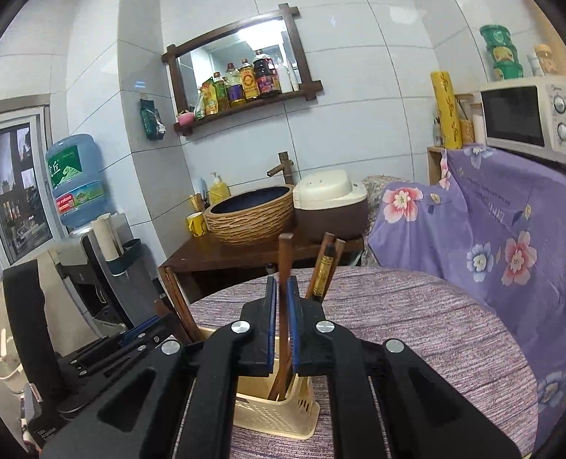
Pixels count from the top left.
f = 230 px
Less than 64 inches between the lens and point (433, 180)?
(A) Yes
(B) No
=> A
Is point (341, 209) nearer to the camera than point (124, 275), or the other way round?
(A) point (124, 275)
(B) point (341, 209)
=> B
depth check: point (247, 78) vs point (219, 343), which is farther
(A) point (247, 78)
(B) point (219, 343)
=> A
Please tell me the depth of point (248, 56) as seen from the camera.
(A) 7.3 inches
(B) 76.0 inches
(C) 34.8 inches
(D) 16.0 inches
=> C
